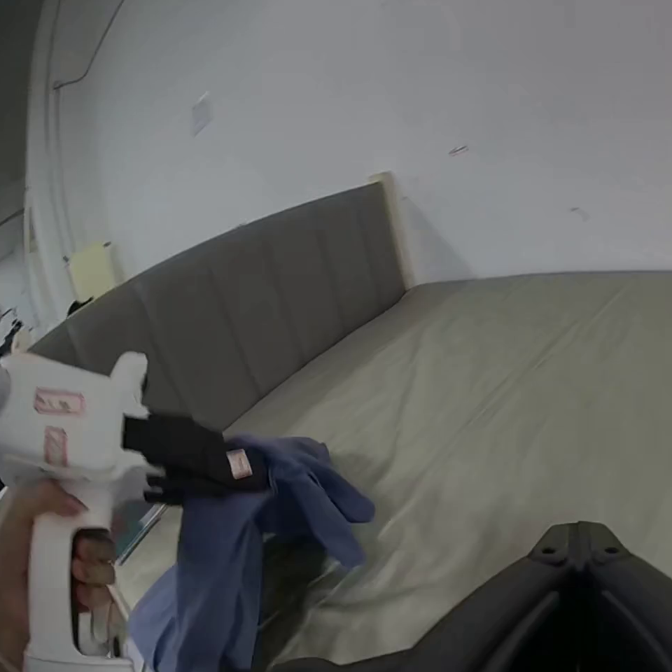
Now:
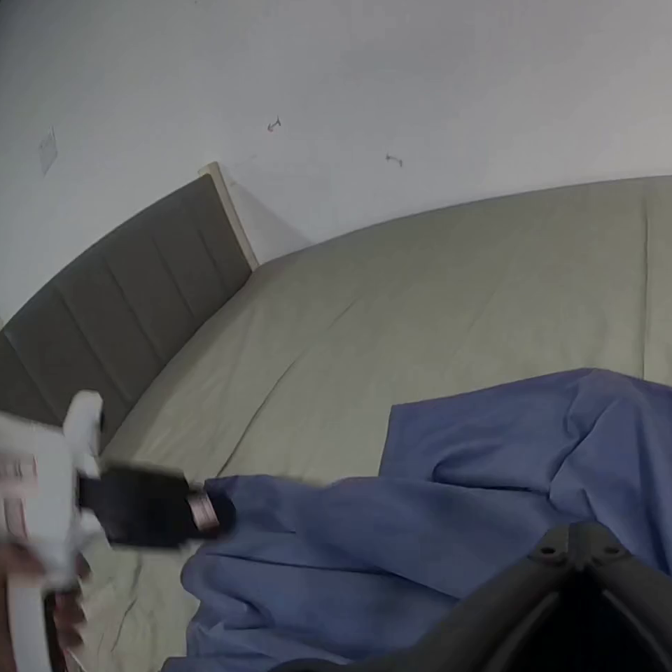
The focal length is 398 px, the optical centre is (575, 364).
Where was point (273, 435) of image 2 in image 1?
[469, 488]
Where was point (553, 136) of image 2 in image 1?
out of view
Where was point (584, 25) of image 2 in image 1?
out of view
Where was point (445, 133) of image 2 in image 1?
[634, 197]
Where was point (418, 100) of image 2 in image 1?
[612, 159]
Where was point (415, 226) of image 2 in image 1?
[595, 285]
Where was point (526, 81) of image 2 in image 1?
out of view
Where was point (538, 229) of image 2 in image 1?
out of view
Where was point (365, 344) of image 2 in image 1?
[572, 409]
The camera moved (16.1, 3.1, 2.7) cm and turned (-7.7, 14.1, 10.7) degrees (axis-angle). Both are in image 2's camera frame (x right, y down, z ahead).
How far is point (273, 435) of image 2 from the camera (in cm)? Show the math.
Same point in image 1: (469, 488)
Lens distortion: too large to triangulate
Depth ≈ 38.6 cm
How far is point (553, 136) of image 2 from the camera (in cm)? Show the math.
Same point in image 1: out of view, so can't triangulate
Depth ≈ 92.1 cm
